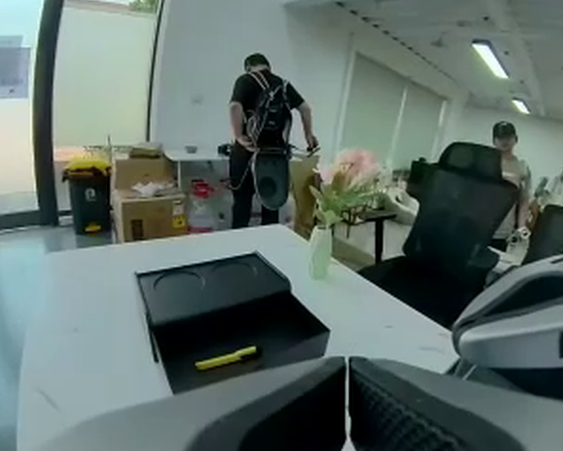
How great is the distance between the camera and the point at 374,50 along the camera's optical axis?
355.7 cm

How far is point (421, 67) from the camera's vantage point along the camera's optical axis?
162.78 inches

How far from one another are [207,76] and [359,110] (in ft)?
7.460

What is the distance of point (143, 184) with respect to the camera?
91.49 inches

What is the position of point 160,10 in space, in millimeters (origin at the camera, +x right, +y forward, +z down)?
(-1250, 2340, -2009)

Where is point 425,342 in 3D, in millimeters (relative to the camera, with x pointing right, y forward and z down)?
(267, 478, 229)

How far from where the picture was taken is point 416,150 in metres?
4.899

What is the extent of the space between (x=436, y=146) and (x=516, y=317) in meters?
5.881

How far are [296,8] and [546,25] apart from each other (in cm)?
269.4

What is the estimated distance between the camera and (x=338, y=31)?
317.4 centimetres

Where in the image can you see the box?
(249, 364)

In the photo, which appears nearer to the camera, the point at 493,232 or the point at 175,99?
the point at 493,232

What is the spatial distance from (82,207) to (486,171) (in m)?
3.005

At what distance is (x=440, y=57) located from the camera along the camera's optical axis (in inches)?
143.94

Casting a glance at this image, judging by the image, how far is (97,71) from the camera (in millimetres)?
2317

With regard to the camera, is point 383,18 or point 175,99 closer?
point 175,99

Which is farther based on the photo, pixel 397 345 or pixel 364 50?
pixel 364 50

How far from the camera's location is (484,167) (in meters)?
1.158
